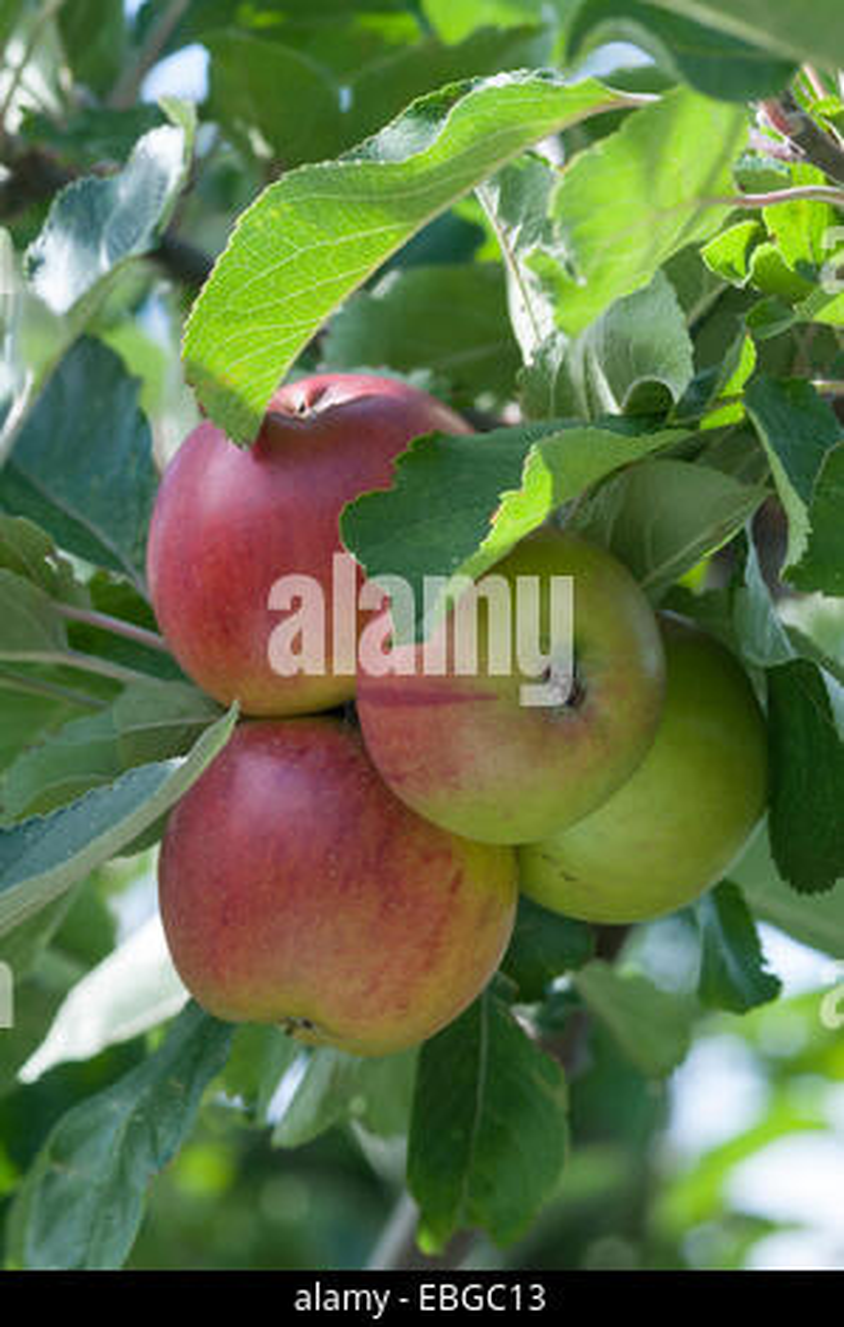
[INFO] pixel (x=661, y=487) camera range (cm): 60
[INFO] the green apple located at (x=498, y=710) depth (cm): 58
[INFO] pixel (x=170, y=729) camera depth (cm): 64
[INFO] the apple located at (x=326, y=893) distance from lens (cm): 60
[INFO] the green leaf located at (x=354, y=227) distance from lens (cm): 56
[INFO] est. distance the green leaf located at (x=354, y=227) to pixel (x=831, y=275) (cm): 9
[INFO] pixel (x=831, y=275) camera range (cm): 58
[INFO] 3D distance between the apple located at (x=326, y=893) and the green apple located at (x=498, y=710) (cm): 6
